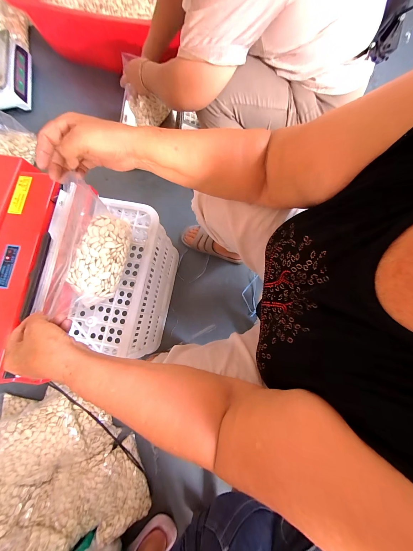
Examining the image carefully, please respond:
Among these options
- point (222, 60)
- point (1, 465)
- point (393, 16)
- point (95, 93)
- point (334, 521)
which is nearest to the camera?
point (334, 521)

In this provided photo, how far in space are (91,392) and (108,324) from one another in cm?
25.1

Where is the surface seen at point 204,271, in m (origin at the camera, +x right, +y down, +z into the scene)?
(-0.008, -0.014, 0.823)

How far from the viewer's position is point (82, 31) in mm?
802

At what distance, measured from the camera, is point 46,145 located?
29.4 cm

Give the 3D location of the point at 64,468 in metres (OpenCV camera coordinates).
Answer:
(-0.434, 0.588, 0.650)

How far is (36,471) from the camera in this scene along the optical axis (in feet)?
2.061

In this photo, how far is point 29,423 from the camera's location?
621mm

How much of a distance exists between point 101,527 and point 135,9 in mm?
1898

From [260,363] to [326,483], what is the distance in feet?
0.570

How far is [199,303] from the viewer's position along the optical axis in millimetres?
806

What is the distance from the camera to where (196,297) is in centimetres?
80.9

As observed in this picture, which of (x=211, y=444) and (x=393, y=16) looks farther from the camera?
(x=393, y=16)

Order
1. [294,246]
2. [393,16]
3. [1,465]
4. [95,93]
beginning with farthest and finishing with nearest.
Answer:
1. [95,93]
2. [1,465]
3. [393,16]
4. [294,246]

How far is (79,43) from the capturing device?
0.856 meters

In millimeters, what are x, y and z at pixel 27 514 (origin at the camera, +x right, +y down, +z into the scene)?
(-512, 682, 608)

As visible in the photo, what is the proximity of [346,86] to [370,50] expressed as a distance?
77mm

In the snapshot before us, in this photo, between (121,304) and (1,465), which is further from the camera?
(1,465)

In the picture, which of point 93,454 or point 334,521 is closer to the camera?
point 334,521

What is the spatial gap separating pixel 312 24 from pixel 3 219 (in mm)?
738

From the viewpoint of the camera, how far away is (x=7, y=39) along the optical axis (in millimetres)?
948

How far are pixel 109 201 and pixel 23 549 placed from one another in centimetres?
94.2

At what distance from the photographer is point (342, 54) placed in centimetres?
47.7
